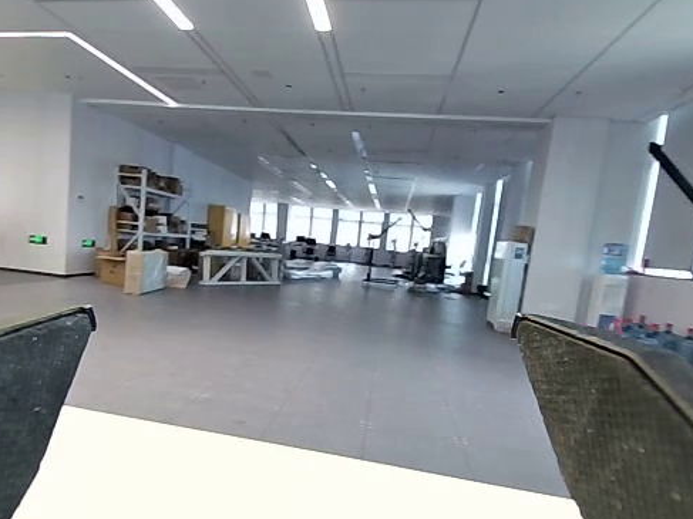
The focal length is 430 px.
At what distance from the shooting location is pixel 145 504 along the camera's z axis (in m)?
0.32

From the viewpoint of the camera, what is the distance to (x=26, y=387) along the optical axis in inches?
2.59

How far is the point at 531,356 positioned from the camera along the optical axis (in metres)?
0.09

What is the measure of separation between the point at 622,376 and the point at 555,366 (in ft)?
0.05

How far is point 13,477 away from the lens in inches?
2.73

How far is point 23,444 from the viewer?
0.234 ft

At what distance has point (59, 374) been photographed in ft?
0.26

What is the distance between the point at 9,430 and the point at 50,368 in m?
0.01

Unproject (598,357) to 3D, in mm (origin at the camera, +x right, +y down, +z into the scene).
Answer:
(41, 16, 74)

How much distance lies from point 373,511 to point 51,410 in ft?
1.09

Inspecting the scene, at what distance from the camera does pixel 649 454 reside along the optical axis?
6.5 cm

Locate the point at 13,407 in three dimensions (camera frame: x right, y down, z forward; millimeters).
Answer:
(-53, 23, 64)

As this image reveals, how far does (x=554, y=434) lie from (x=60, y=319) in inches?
4.03

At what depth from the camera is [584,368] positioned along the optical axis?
78mm

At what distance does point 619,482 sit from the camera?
0.07 m

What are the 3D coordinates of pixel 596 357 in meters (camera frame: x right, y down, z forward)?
(0.041, 0.016, 0.074)

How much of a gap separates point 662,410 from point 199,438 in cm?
44.9
